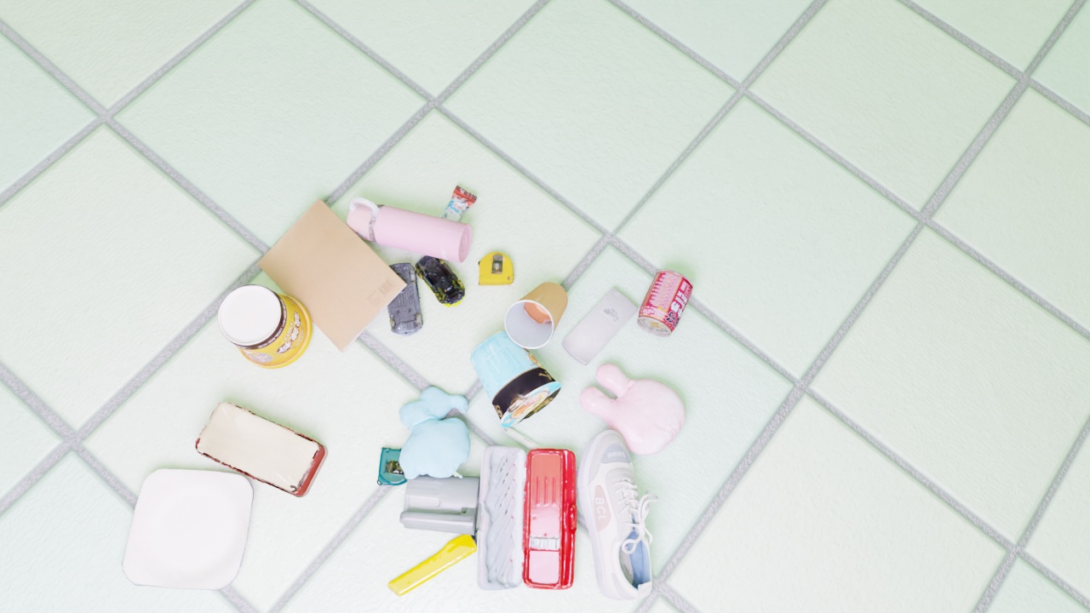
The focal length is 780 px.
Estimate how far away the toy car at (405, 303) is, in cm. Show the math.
Edge pixels: (398, 263), (408, 335)
Real size ≈ 11.7 cm
Size in pixels = √((408 − 398)² + (335 − 263)²) = 73 px
Depth = focal length × real size ÷ size in pixels = 780 × 11.7 ÷ 73 = 125.0 cm
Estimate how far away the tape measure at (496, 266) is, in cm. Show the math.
Edge pixels: (478, 269), (514, 269)
Real size ≈ 5.8 cm
Size in pixels = 514 − 478 = 36 px
Depth = focal length × real size ÷ size in pixels = 780 × 5.8 ÷ 36 = 125.7 cm
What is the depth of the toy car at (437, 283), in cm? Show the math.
Edge pixels: (422, 256), (459, 303)
Real size ≈ 9.6 cm
Size in pixels = √((459 − 422)² + (303 − 256)²) = 60 px
Depth = focal length × real size ÷ size in pixels = 780 × 9.6 ÷ 60 = 124.8 cm
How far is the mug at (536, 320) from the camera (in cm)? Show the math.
Edge pixels: (555, 282), (522, 348)
Real size ≈ 11.4 cm
Size in pixels = √((555 − 522)² + (348 − 282)²) = 74 px
Depth = focal length × real size ÷ size in pixels = 780 × 11.4 ÷ 74 = 120.2 cm
